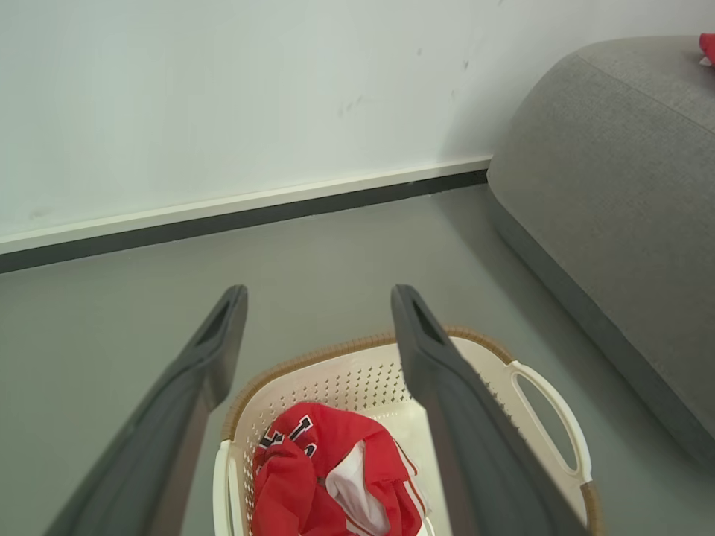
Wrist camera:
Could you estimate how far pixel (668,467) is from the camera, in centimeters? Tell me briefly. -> 47.2 cm from the camera.
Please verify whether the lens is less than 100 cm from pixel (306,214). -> yep
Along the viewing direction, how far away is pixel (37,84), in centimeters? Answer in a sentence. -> It's 38.5 cm away.
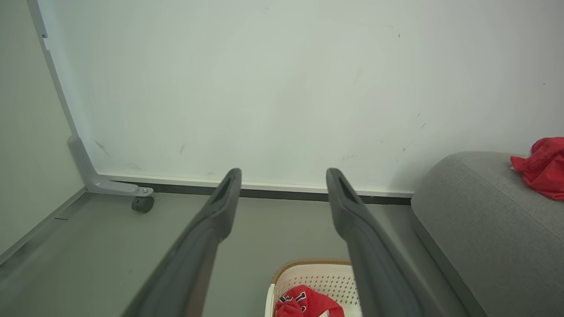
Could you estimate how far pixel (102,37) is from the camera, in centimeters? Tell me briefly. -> 52.5 cm from the camera.
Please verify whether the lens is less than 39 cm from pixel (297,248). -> nope
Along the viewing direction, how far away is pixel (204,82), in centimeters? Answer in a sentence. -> It's 60.3 cm away.
